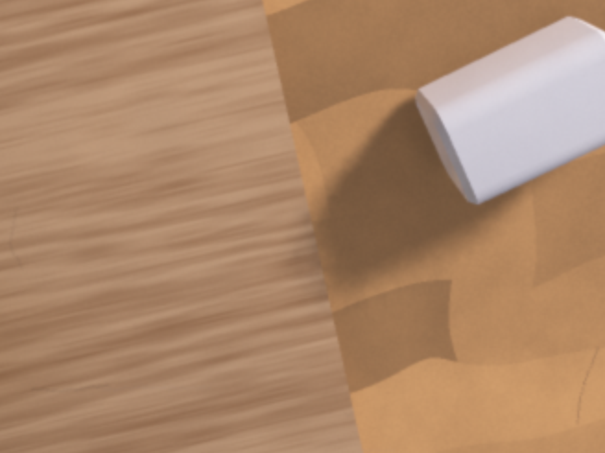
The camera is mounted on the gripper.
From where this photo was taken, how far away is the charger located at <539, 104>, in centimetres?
22.0cm
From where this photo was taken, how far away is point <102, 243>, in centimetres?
25.1cm
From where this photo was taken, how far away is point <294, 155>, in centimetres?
24.7cm
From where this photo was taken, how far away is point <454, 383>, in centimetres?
28.1cm
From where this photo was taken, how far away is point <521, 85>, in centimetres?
21.8cm
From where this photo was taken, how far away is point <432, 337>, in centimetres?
27.4cm
